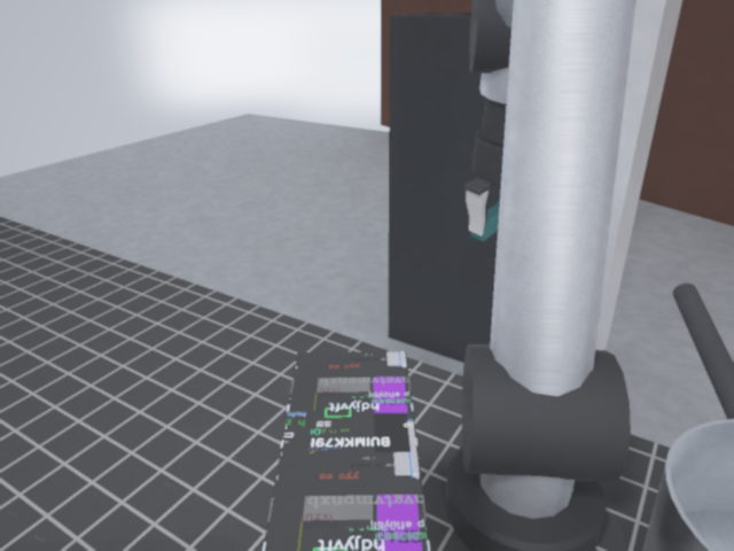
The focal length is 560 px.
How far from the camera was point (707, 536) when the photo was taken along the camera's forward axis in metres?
0.44

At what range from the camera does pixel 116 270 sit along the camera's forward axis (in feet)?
2.88

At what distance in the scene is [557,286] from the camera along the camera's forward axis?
0.36 m

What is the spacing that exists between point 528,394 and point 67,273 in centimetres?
75.8

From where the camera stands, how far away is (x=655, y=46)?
1357 mm

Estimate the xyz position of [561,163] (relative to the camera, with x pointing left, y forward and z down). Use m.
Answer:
(-0.118, 0.340, -0.068)

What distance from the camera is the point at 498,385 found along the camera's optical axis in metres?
0.38

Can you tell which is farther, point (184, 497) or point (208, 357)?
point (208, 357)

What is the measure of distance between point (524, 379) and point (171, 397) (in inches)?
15.40

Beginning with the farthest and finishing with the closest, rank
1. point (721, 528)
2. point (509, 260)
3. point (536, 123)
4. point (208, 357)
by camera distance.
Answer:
1. point (208, 357)
2. point (721, 528)
3. point (509, 260)
4. point (536, 123)

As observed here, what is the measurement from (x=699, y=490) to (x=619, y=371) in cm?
15.6

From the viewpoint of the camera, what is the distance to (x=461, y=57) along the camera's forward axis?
62.93 inches

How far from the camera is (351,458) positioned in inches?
9.21

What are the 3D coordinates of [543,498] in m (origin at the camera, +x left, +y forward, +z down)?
(-0.129, 0.411, 0.163)

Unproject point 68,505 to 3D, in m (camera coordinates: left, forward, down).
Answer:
(0.254, 0.478, 0.195)

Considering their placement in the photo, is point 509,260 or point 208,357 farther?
point 208,357

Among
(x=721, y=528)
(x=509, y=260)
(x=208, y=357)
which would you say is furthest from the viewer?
(x=208, y=357)

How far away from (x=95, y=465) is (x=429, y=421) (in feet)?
1.04

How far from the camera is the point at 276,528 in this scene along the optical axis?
204 millimetres

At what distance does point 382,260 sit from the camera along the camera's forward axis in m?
2.81

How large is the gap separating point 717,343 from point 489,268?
4.388ft

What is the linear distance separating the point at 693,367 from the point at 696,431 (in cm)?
183.4

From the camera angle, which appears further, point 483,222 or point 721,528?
point 483,222
